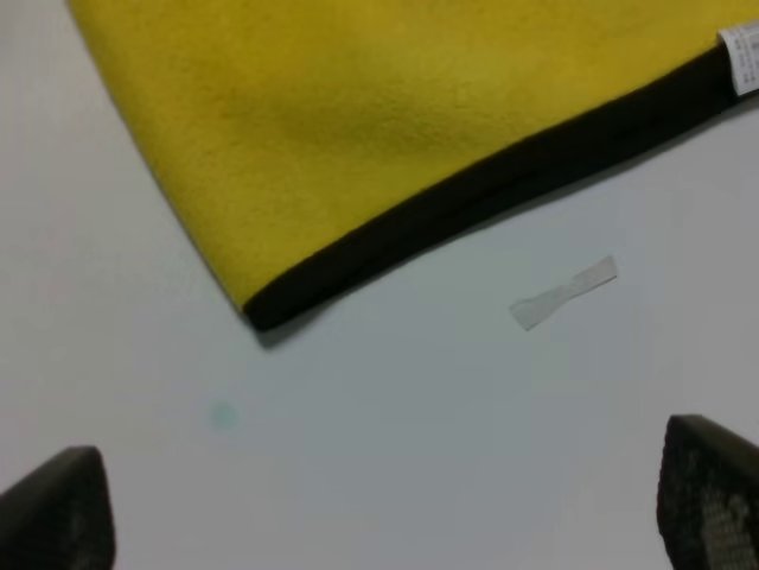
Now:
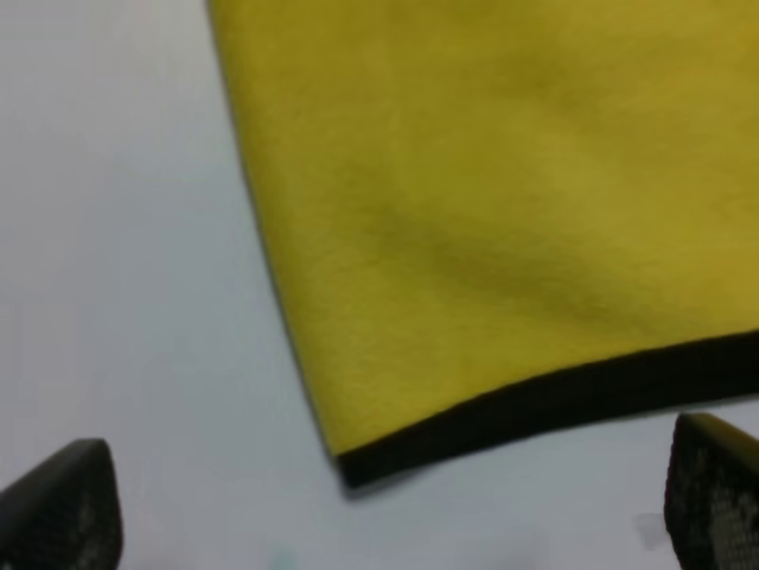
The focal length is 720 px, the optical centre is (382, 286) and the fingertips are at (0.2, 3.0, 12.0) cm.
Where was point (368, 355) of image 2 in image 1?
[247, 217]
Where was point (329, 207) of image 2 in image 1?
[184, 101]
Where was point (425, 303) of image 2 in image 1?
[287, 166]
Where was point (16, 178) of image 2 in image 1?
out of view
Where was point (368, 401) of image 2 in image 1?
[255, 254]
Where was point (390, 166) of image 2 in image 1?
[226, 54]
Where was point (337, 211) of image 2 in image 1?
[192, 104]
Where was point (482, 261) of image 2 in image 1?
[323, 117]
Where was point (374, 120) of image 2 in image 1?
[203, 18]
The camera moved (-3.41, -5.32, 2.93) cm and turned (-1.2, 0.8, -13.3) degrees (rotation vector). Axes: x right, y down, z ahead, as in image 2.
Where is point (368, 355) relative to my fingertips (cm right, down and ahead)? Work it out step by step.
Same point in image 1: (247, 217)
Lens distortion: small
Corrected for the turn = (247, 217) rotated by (1.2, -0.8, 13.3) degrees = (258, 171)
Parallax in y = 171 - 355 = -184 px
Pixels from centre = 171 - 286 = -115 px
Depth = (focal length * move down - pixels from centre * move ahead) / parallax = (720 * (-5.32) - (-115) * 2.93) / (-184) = (-3830.4 - (-336.95)) / (-184) = -3493.45 / (-184) = 19.0 cm
Right of the camera = (x - centre x) * depth / focal length = (368 - 382) * 19.0 / 720 = -0.4 cm
Down from the camera = (y - centre y) * depth / focal length = (355 - 286) * 19.0 / 720 = 1.8 cm
Offset = (right, down, depth) - fingertips = (-0.4, 1.8, 19.0) - (0.2, 3.0, 12.0) = (-0.6, -1.2, 7.0) cm
Would the fingertips close on that exact spot? no
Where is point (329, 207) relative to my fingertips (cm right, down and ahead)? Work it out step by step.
Same point in image 1: (184, 101)
Lens distortion: small
Corrected for the turn = (184, 101) rotated by (1.2, -0.8, 13.3) degrees = (222, 42)
Parallax in y = 42 - 207 = -165 px
Pixels from centre = 42 - 286 = -244 px
Depth = (focal length * move down - pixels from centre * move ahead) / parallax = (720 * (-5.32) - (-244) * 2.93) / (-165) = (-3830.4 - (-714.92)) / (-165) = -3115.48 / (-165) = 18.9 cm
Right of the camera = (x - centre x) * depth / focal length = (329 - 382) * 18.9 / 720 = -1.4 cm
Down from the camera = (y - centre y) * depth / focal length = (207 - 286) * 18.9 / 720 = -2.1 cm
Offset = (right, down, depth) - fingertips = (-1.4, -2.1, 18.9) - (0.2, 3.0, 12.0) = (-1.6, -5.1, 6.9) cm
Would the fingertips close on that exact spot? no
